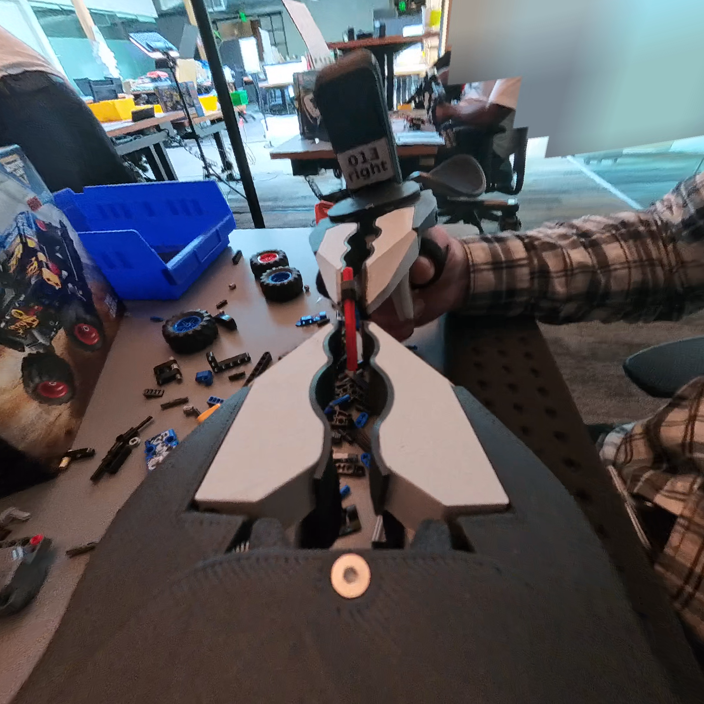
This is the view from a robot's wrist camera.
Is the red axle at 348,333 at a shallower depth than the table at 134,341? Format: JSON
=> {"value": true}
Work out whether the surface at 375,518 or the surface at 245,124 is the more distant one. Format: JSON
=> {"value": "surface at 245,124"}
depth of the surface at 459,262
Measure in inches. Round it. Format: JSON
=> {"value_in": 11}
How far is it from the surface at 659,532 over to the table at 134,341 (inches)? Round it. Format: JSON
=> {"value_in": 21}
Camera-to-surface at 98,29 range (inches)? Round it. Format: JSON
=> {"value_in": 184}
